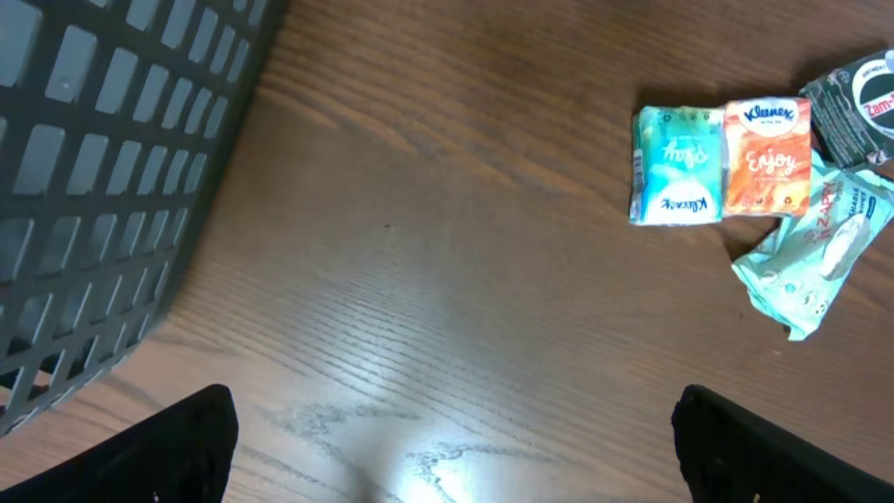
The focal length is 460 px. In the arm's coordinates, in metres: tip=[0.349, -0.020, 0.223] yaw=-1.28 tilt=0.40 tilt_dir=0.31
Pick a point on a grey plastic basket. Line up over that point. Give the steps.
Grey plastic basket: pixel (129, 74)
Going straight down, the gripper lands at: (452, 280)
Gap right in the image ≈ -0.132 m
Gap up in the image ≈ 0.100 m
Image right, in the arm's axes = (cos(yaw), sin(yaw)) = (cos(-1.28), sin(-1.28)) = (0.287, -0.958)
Image up, in the arm's axes = (-sin(yaw), cos(yaw)) = (0.958, 0.287)
Move = gap right · image right + gap up · image up = -0.132 · (0.287, -0.958) + 0.100 · (0.958, 0.287) = (0.058, 0.155) m
New position = tip + move = (0.349, -0.020) + (0.058, 0.155) = (0.407, 0.135) m
Length of the move = √(0.058² + 0.155²) = 0.165 m
Lined up to begin with (within 0.02 m)? 0.165 ≥ 0.02, so no
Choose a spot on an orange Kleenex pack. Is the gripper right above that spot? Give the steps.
Orange Kleenex pack: pixel (768, 120)
Going straight down, the gripper lands at: (452, 280)
Gap right in the image ≈ 0.197 m
Gap up in the image ≈ 0.108 m
Image right, in the arm's axes = (cos(yaw), sin(yaw)) = (cos(-1.28), sin(-1.28)) = (0.287, -0.958)
Image up, in the arm's axes = (-sin(yaw), cos(yaw)) = (0.958, 0.287)
Move = gap right · image right + gap up · image up = 0.197 · (0.287, -0.958) + 0.108 · (0.958, 0.287) = (0.160, -0.158) m
New position = tip + move = (0.349, -0.020) + (0.160, -0.158) = (0.509, -0.178) m
Length of the move = √(0.160² + (-0.158)²) = 0.225 m
Lined up (within 0.02 m)? 0.225 ≥ 0.02, so no
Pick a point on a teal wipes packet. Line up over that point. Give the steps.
Teal wipes packet: pixel (792, 273)
Going straight down, the gripper lands at: (452, 280)
Gap right in the image ≈ 0.215 m
Gap up in the image ≈ 0.013 m
Image right, in the arm's axes = (cos(yaw), sin(yaw)) = (cos(-1.28), sin(-1.28)) = (0.287, -0.958)
Image up, in the arm's axes = (-sin(yaw), cos(yaw)) = (0.958, 0.287)
Move = gap right · image right + gap up · image up = 0.215 · (0.287, -0.958) + 0.013 · (0.958, 0.287) = (0.074, -0.202) m
New position = tip + move = (0.349, -0.020) + (0.074, -0.202) = (0.423, -0.222) m
Length of the move = √(0.074² + (-0.202)²) = 0.215 m
Lined up to begin with (within 0.02 m)? 0.215 ≥ 0.02, so no
